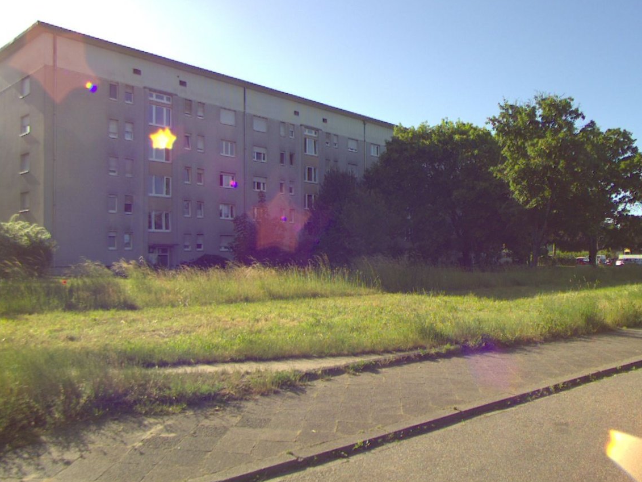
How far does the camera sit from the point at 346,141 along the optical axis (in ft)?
198

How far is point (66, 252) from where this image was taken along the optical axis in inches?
1543

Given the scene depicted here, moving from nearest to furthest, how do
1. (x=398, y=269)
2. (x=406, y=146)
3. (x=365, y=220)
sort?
(x=398, y=269)
(x=365, y=220)
(x=406, y=146)

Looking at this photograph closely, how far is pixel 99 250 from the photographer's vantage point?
40841 mm

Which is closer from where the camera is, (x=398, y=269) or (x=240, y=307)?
(x=240, y=307)

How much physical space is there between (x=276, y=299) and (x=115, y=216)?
100ft

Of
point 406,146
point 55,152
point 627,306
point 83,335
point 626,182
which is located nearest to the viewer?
point 83,335

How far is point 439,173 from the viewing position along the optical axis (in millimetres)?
58647

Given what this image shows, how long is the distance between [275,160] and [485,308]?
42162 mm

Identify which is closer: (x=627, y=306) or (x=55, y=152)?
(x=627, y=306)

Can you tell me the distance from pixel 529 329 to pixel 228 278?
8941 mm

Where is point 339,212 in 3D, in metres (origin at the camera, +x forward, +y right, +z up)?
(38.64, 1.31, 1.88)

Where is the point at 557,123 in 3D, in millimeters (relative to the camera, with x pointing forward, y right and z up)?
(37801, 16043, 7618)

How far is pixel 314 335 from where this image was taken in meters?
8.37

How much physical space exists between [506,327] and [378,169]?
137 ft

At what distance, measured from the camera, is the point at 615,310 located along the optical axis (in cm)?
1191

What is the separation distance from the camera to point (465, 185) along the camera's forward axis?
4684cm

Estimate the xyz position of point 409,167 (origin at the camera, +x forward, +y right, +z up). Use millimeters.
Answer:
(49088, 7769, 6139)

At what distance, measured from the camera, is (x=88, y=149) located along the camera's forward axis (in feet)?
133

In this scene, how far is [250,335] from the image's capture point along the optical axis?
8376mm

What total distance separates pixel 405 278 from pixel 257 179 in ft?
109

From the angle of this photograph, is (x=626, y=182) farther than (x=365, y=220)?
Yes

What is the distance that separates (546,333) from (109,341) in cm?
717
